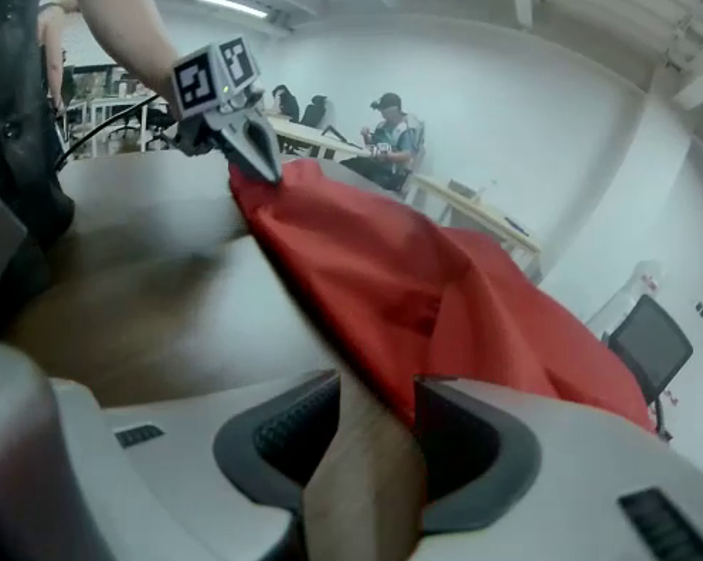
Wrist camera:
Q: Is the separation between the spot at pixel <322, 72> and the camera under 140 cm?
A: no
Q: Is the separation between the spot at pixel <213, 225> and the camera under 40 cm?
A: yes
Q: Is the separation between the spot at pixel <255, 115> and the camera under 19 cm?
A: no
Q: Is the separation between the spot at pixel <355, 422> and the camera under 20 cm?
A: yes
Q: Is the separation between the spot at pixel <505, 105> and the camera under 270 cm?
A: yes
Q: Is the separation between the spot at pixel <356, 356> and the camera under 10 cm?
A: no
